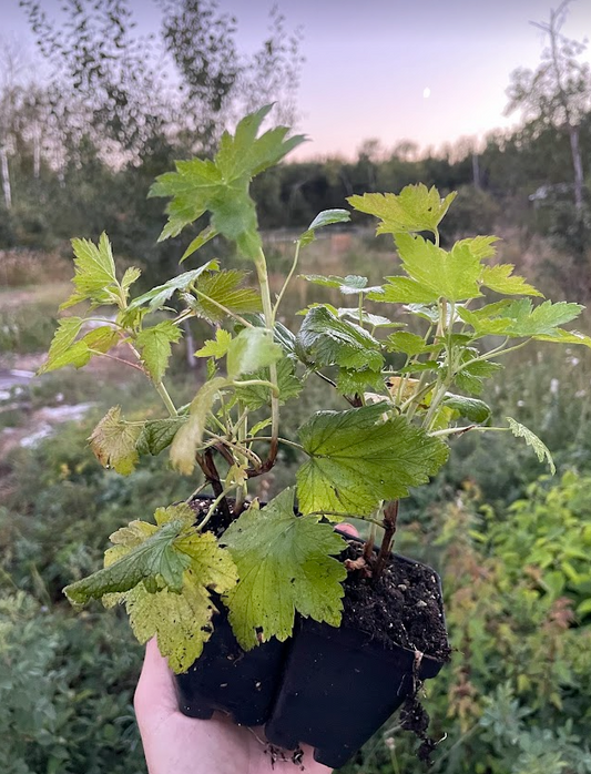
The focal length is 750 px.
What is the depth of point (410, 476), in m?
0.289
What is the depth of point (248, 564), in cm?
30.4
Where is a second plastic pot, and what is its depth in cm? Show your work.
Pixel: (340, 690)
Endpoints: (269, 739), (438, 588)
Apparent size = √((438 − 269)² + (739 − 588)²) = 227 px
True size ≈ 10.7 cm
Distance = focal length × true size ÷ apparent size = 750 × 10.7 ÷ 227 = 35.4 cm
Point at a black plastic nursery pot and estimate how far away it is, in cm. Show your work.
Pixel: (231, 668)
Endpoints: (206, 497), (237, 723)
Apparent size = √((237 − 206)² + (723 − 497)²) = 228 px
True size ≈ 11.3 cm
Distance = focal length × true size ÷ apparent size = 750 × 11.3 ÷ 228 = 37.2 cm
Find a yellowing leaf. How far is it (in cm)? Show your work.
Pixel: (163, 581)
Endpoints: (134, 521), (199, 654)
Apparent size = √((199 − 134)² + (654 − 521)²) = 148 px
True size ≈ 5.9 cm
Distance = focal length × true size ÷ apparent size = 750 × 5.9 ÷ 148 = 29.9 cm
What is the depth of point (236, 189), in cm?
25.3
